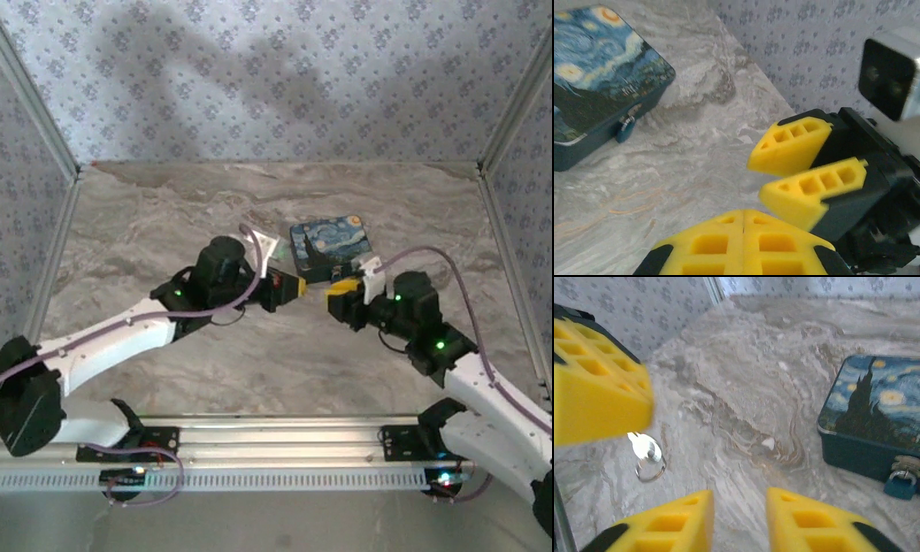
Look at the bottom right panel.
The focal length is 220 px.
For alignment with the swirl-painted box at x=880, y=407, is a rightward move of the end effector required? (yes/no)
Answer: Yes.
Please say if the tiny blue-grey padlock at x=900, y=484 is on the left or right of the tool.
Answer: right
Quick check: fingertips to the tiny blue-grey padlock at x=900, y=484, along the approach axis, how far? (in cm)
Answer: 10
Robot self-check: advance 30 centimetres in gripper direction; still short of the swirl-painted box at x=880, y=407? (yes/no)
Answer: No.
